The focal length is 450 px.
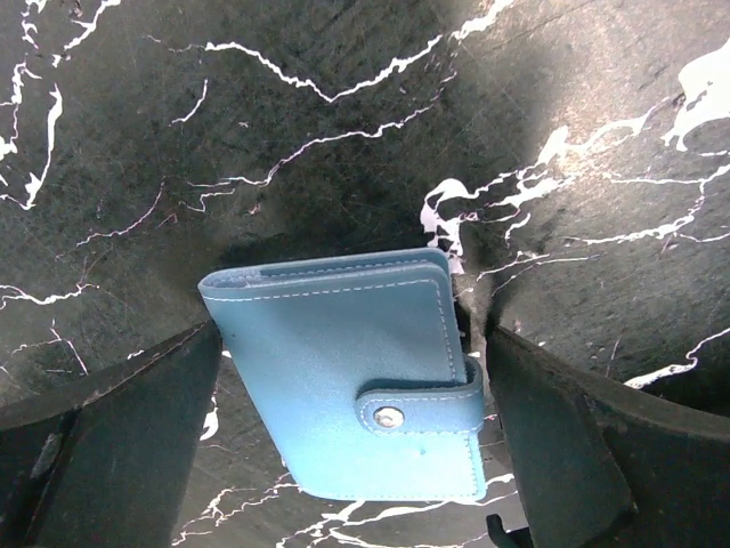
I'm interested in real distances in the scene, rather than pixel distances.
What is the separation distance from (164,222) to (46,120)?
1.59 inches

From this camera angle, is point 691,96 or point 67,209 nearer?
point 691,96

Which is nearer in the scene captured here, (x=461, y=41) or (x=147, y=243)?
(x=461, y=41)

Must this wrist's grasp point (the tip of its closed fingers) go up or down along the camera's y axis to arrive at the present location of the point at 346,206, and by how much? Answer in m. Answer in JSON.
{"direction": "up", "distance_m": 0.039}

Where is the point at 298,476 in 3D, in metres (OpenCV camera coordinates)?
(-0.023, 0.077, 0.172)

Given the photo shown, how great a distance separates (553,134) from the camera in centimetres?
11.2

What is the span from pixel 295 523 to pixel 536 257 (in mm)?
192

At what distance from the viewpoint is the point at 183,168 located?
0.126 metres

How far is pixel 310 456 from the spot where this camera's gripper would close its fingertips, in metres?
0.051

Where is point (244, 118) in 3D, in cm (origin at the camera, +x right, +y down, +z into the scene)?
(-2.9, -4.2, 11.7)

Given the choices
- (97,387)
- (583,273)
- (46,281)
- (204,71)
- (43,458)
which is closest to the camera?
(43,458)

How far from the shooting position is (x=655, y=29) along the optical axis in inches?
3.82

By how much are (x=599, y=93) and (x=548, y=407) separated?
7.5cm

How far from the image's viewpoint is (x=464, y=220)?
0.419 ft

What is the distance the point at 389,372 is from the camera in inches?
5.28

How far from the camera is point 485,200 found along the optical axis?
12.4cm

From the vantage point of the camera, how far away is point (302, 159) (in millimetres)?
121

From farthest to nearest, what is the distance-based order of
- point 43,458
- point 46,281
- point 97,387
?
1. point 46,281
2. point 97,387
3. point 43,458

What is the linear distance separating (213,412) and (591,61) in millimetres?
179

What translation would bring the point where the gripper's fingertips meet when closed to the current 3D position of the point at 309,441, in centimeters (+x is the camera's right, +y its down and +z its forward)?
(-1.5, 3.9, 0.9)

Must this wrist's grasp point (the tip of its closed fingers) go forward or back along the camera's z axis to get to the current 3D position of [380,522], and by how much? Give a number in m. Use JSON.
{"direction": "forward", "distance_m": 0.079}

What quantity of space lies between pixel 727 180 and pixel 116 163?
0.165 metres

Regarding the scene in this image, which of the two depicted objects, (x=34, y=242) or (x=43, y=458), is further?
(x=34, y=242)

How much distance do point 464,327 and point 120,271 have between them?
0.117 meters

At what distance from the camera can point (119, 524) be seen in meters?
0.087

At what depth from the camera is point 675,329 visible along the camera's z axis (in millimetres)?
142

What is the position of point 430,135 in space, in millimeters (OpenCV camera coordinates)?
(19, -36, 115)
